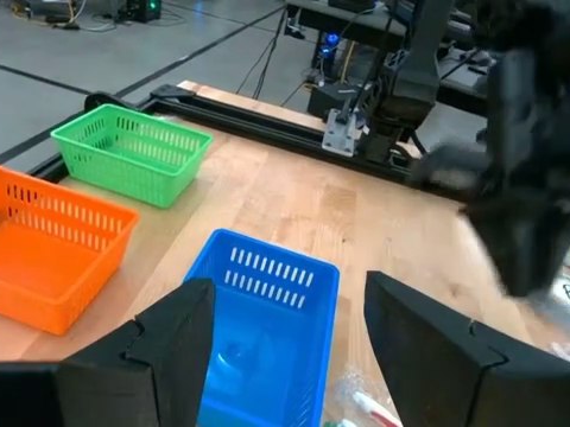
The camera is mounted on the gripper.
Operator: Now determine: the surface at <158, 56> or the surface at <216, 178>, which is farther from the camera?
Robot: surface at <158, 56>
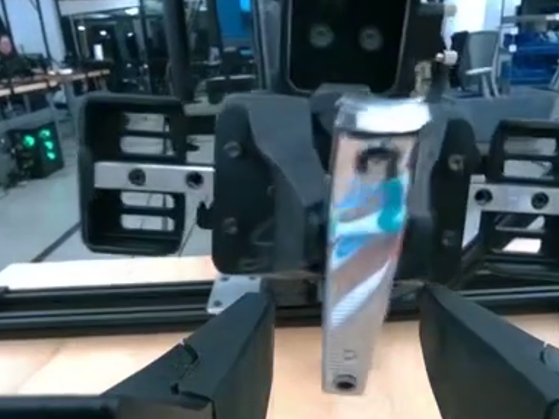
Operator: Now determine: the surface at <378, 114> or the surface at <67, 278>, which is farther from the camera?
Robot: surface at <67, 278>
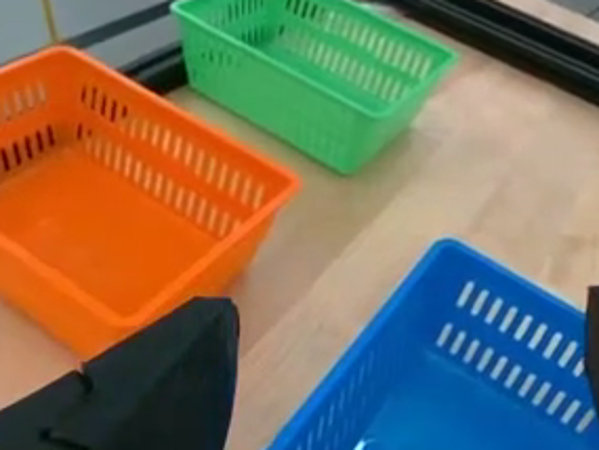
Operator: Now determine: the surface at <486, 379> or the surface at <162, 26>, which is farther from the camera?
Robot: surface at <162, 26>
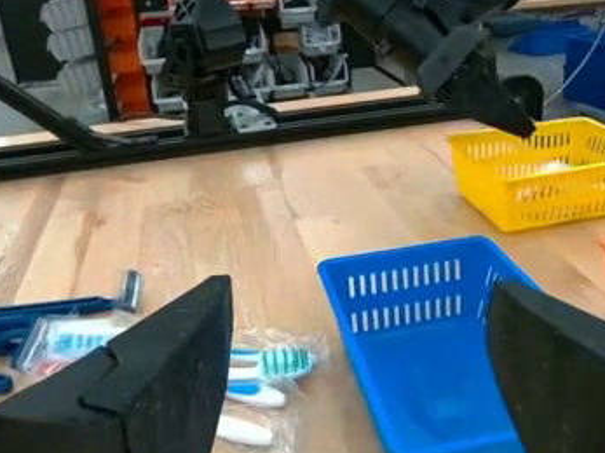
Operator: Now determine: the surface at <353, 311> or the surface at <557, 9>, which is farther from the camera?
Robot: surface at <557, 9>
